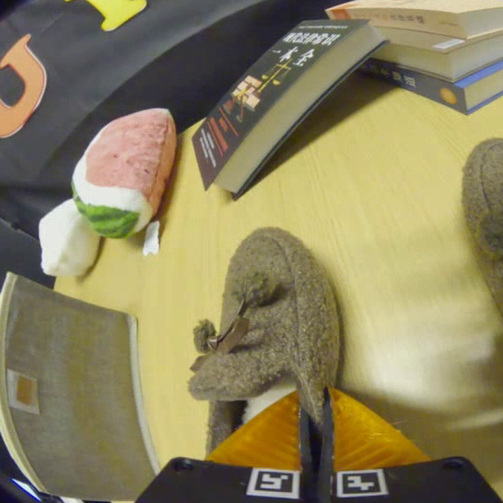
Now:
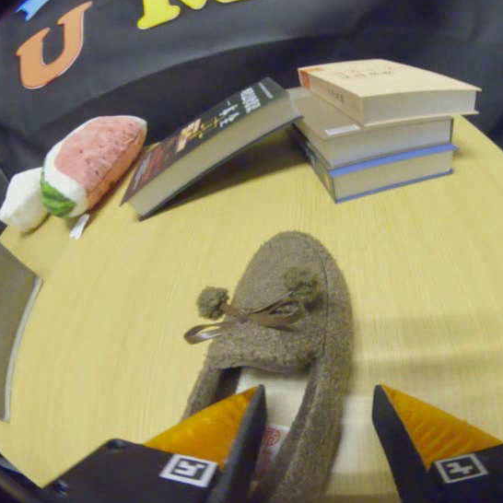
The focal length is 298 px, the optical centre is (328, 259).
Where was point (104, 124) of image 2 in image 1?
[125, 124]
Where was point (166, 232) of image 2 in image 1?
[282, 196]
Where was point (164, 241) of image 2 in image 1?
[287, 206]
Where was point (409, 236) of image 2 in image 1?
out of view
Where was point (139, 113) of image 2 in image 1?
[155, 105]
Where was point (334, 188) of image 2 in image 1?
[463, 99]
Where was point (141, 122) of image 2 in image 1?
[164, 112]
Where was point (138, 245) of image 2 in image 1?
[257, 221]
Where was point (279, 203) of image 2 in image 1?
[408, 128]
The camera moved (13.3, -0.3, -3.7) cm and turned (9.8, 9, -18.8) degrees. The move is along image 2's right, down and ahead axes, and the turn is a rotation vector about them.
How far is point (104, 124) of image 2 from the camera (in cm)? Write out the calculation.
Same point in image 1: (125, 124)
Lens distortion: too large to triangulate
Depth by eye ~ 39.3 cm
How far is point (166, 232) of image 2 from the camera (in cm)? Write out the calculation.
Same point in image 1: (282, 196)
Lens distortion: too large to triangulate
Depth by eye ~ 32.7 cm
